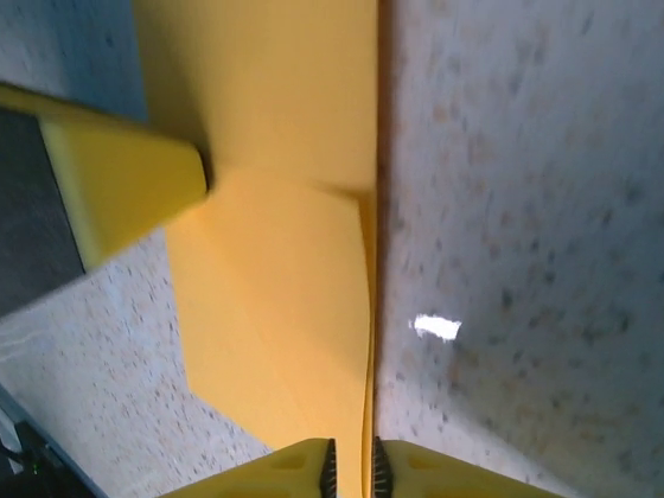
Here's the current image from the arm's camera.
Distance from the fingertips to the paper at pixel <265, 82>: 0.087 meters.
